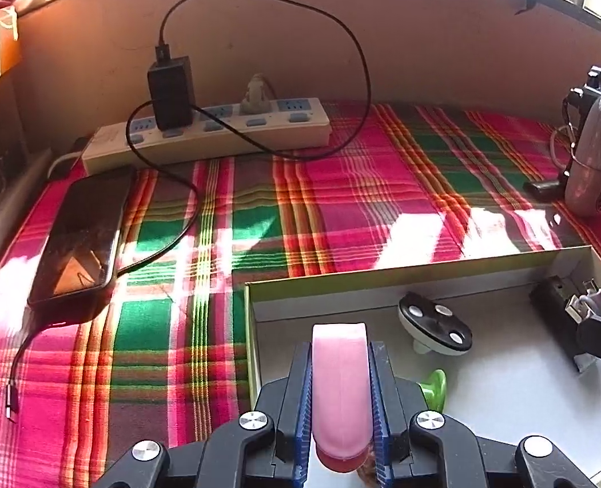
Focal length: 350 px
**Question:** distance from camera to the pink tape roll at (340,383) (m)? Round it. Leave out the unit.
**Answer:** 0.09

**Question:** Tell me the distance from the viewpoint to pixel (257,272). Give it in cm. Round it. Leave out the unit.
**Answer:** 22

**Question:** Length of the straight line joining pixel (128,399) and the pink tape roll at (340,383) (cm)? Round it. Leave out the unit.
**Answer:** 13

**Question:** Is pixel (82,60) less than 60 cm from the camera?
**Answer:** Yep

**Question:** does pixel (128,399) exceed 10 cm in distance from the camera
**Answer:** Yep

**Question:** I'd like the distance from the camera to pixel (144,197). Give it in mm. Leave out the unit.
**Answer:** 291

